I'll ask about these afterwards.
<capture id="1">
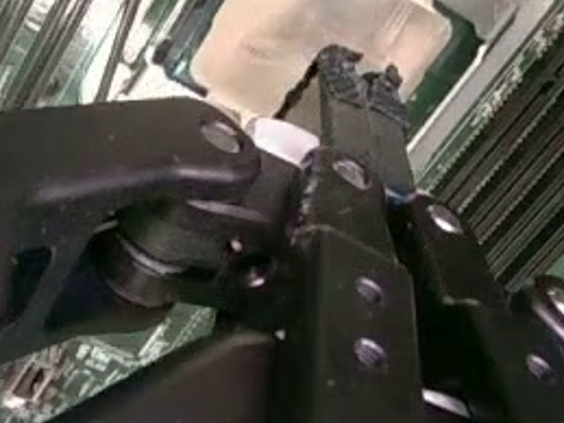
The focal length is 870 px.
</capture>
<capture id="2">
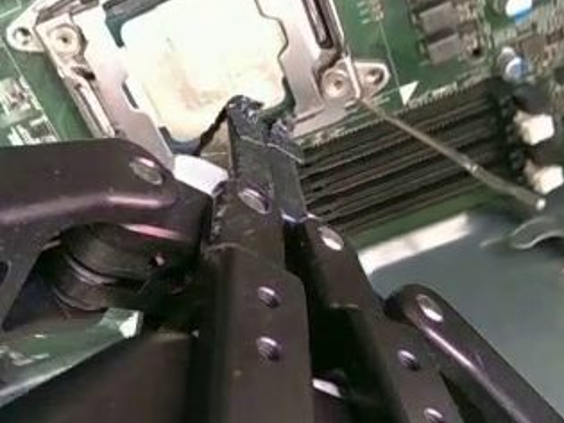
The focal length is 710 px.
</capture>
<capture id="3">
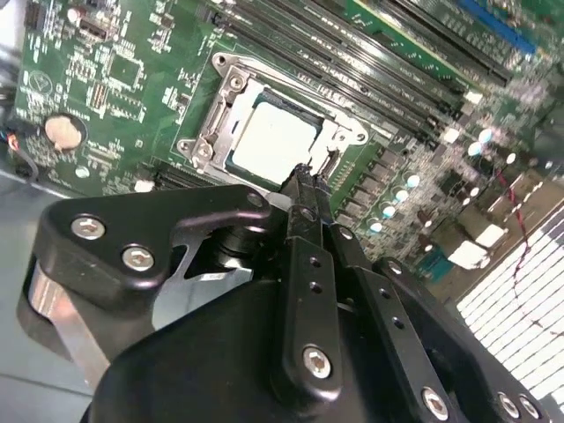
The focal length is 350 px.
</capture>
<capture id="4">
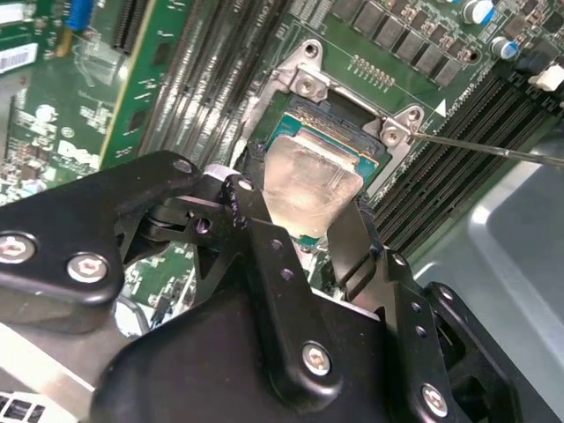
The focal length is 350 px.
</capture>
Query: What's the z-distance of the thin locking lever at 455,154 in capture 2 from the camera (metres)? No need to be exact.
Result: About 0.24m
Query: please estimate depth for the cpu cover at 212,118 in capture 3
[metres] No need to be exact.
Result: About 0.20m
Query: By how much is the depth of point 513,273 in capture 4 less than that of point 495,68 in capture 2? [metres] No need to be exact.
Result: 0.08m
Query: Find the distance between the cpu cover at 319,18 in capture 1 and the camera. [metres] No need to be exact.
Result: About 0.17m
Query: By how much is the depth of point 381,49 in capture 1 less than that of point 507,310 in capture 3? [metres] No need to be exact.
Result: 0.04m
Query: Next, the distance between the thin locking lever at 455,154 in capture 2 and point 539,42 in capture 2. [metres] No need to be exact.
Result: About 0.04m
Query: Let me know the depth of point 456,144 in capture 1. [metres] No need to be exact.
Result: About 0.20m
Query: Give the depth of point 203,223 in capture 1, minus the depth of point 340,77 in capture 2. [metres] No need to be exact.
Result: -0.11m
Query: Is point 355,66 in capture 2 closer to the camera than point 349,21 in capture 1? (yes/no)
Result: No
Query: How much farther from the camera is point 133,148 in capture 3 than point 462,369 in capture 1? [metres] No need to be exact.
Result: 0.12m
